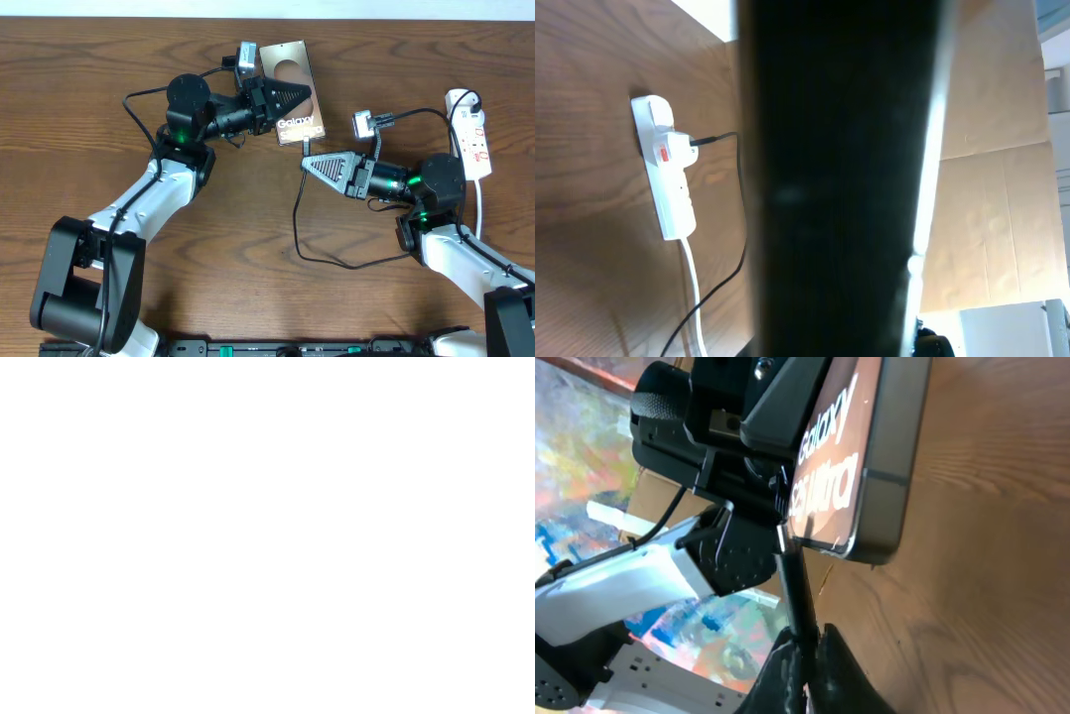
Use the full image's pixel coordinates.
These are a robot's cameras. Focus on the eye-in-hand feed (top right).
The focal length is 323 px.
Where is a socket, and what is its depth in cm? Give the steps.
Location: (664, 170)
Endpoints: (656, 96), (690, 233)
Size in pixels = sqrt((690 - 656)^2 + (233 - 96)^2) = 141 px
Physical size ≈ 20.1 cm
Distance = focal length * physical size / size in pixels = 323 * 20.1 / 141 = 46.0 cm
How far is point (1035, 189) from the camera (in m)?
0.788
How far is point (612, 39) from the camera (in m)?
0.417
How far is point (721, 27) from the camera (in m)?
0.755
